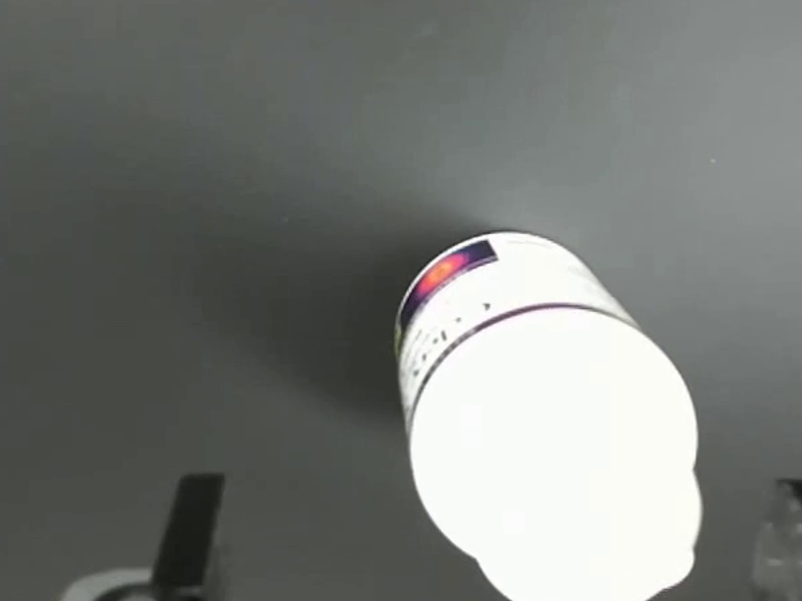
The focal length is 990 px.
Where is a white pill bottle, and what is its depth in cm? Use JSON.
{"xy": [552, 422], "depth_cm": 18.0}
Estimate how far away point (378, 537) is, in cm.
28.8
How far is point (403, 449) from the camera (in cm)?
27.6
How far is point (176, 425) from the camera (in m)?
0.27
